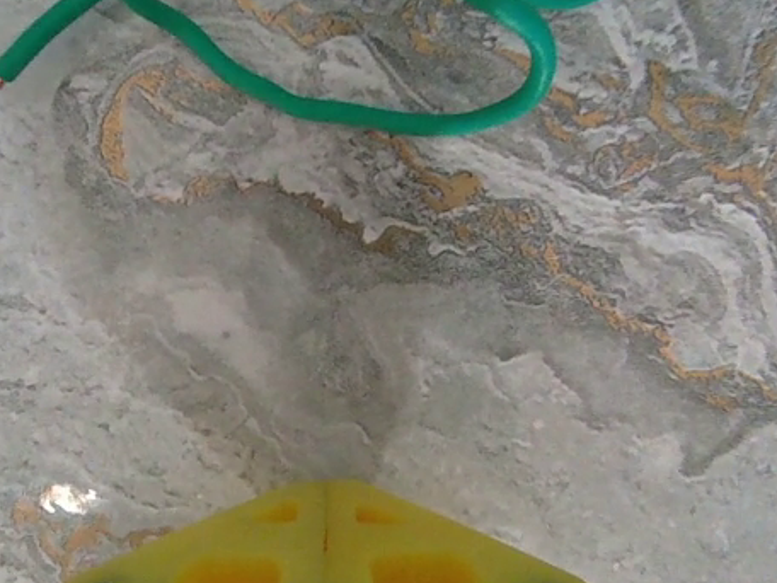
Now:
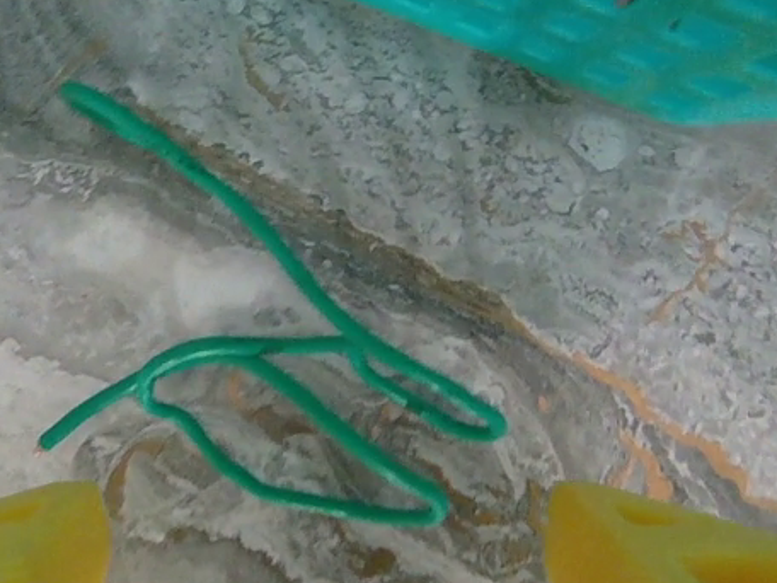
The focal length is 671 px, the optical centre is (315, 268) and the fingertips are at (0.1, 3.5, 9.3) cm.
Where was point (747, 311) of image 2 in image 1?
out of view
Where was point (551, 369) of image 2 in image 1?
out of view
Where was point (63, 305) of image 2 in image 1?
out of view
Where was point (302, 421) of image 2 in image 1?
[340, 19]
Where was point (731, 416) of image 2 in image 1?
out of view
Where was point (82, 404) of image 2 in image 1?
[40, 19]
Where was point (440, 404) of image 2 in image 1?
out of view
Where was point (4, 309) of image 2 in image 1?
out of view
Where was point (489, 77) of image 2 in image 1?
out of view
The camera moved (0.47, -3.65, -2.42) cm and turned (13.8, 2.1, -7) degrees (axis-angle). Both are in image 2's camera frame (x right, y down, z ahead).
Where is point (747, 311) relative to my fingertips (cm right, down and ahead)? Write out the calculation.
In image 1: out of view, so can't triangulate
Estimated depth ≈ 11.8 cm
Right of the camera = (x − centre x) × depth / focal length = (747 − 315) × 11.8 / 671 = 7.6 cm
Down from the camera = (y − centre y) × depth / focal length = (311 − 268) × 11.8 / 671 = 0.8 cm
From the fingertips = (right, down, depth) − fingertips = (7.6, 0.8, 11.8) − (0.1, 3.5, 9.3) = (7.5, -2.7, 2.5) cm
Between the fingers? no
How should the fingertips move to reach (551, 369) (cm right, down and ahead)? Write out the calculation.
In image 1: out of view, so can't triangulate
Estimated depth ≈ 11.6 cm
Right of the camera = (x − centre x) × depth / focal length = (551 − 315) × 11.6 / 671 = 4.1 cm
Down from the camera = (y − centre y) × depth / focal length = (369 − 268) × 11.6 / 671 = 1.7 cm
From the fingertips = (right, down, depth) − fingertips = (4.1, 1.7, 11.6) − (0.1, 3.5, 9.3) = (4.0, -1.8, 2.3) cm
Between the fingers? no
